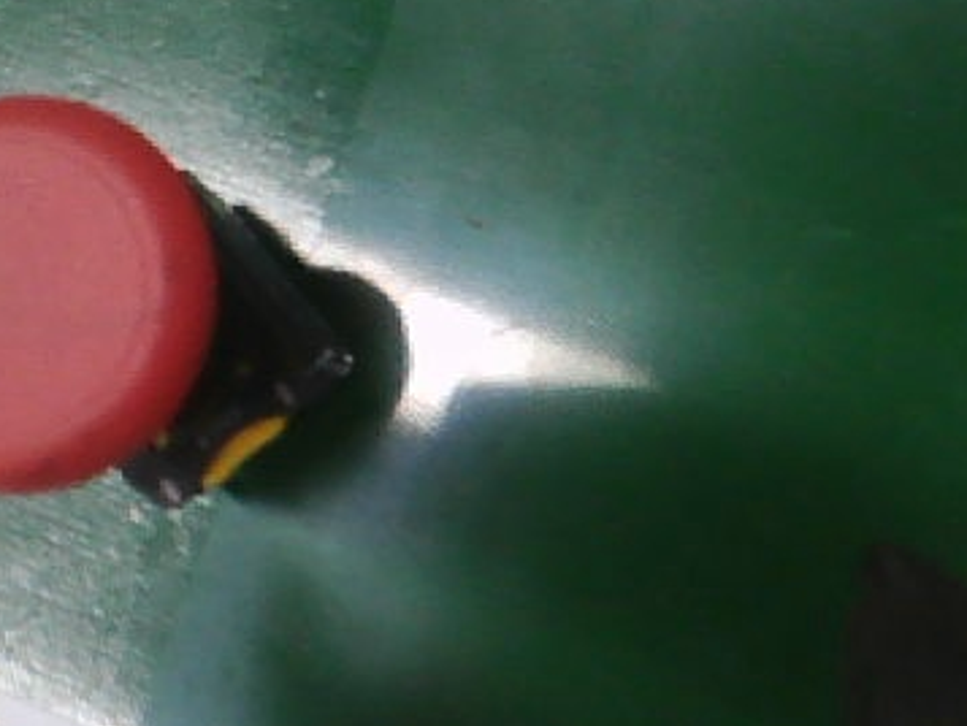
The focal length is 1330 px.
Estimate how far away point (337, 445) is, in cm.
19.5
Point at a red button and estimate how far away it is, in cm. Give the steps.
Pixel: (23, 266)
Endpoints: (24, 96), (24, 488)
Size in pixels = 488 - 96 = 392 px
Real size ~ 3.9 cm
Depth = focal length * real size / size in pixels = 1330 * 3.9 / 392 = 13.2 cm
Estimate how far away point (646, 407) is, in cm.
19.0
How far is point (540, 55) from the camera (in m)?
0.197
